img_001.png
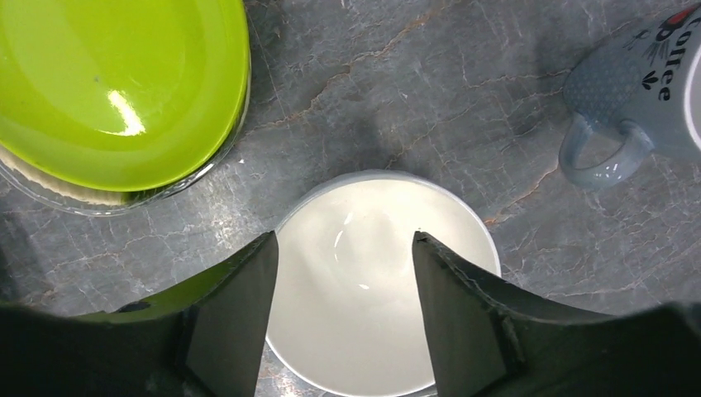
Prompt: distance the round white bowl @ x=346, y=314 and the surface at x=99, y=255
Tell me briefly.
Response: ~15.9 centimeters

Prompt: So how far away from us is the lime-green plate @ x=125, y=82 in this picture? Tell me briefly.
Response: Looks like 18.2 centimeters.

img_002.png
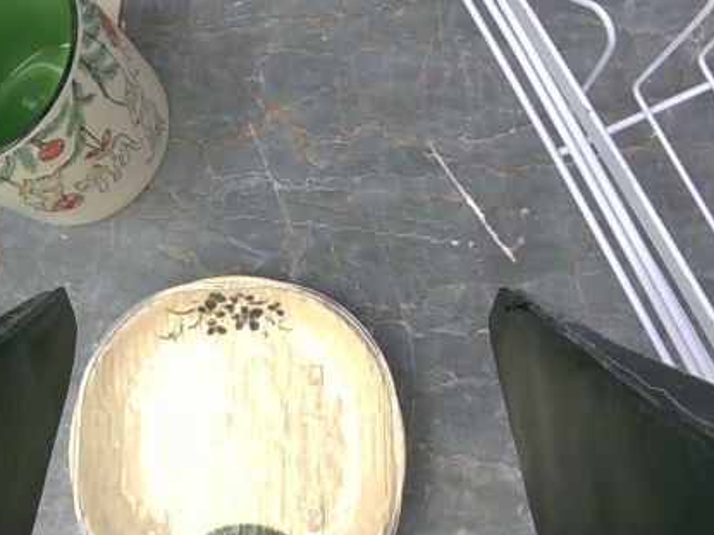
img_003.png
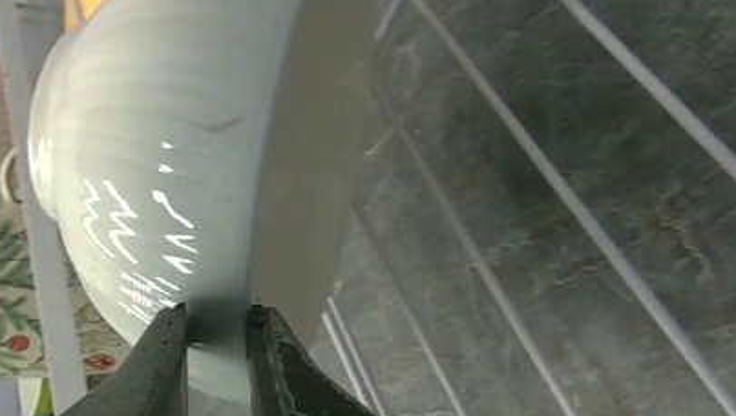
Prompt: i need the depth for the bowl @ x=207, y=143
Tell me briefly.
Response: 13.0 centimeters from the camera.

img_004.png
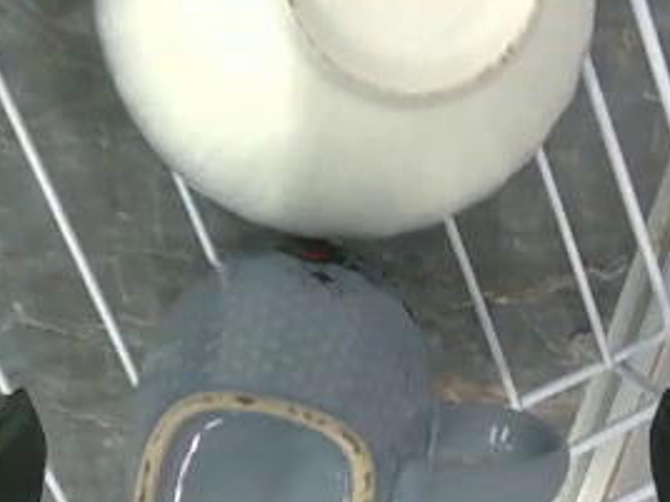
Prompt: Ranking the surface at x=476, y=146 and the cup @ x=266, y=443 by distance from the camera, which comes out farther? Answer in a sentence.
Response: The surface at x=476, y=146 is further.

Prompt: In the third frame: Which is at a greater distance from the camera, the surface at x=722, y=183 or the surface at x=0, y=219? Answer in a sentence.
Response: The surface at x=0, y=219 is the farther one.

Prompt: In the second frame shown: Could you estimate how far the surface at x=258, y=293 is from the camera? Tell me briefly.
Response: Roughly 34.0 centimeters.

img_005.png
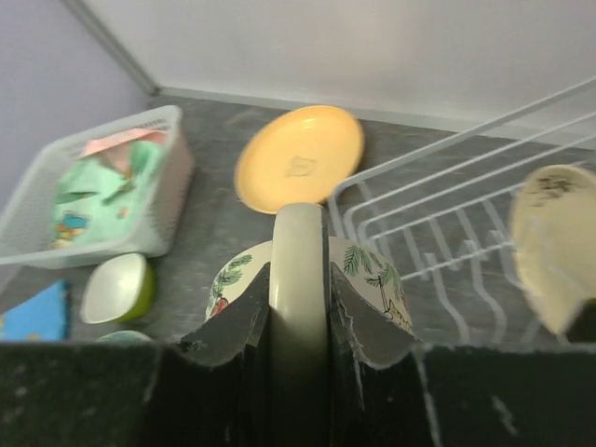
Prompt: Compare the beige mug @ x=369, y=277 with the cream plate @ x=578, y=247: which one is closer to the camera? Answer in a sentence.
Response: Pretty sure it's the beige mug.

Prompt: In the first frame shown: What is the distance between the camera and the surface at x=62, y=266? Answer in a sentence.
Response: I'd say 22.3 centimeters.

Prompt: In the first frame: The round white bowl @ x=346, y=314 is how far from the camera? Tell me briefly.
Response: 21.4 centimeters or so.

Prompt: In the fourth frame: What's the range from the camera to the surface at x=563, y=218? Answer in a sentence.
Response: It's 31.1 centimeters away.

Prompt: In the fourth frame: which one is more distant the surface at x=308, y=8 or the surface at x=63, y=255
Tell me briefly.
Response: Probably the surface at x=63, y=255.

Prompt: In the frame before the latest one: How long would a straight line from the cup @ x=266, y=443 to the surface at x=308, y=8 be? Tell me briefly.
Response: ~8.1 centimeters

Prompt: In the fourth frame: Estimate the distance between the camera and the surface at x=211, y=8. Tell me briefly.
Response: 20.4 centimeters from the camera.

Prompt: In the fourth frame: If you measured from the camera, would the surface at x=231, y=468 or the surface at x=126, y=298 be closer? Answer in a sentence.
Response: The surface at x=231, y=468 is closer.

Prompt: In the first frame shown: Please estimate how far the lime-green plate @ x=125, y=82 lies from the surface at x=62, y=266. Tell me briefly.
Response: Around 12.8 centimeters.

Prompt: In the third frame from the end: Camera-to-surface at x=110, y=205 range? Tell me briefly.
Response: 13.7 centimeters from the camera.

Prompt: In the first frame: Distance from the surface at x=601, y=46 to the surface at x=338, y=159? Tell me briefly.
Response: Roughly 15.9 centimeters in a straight line.

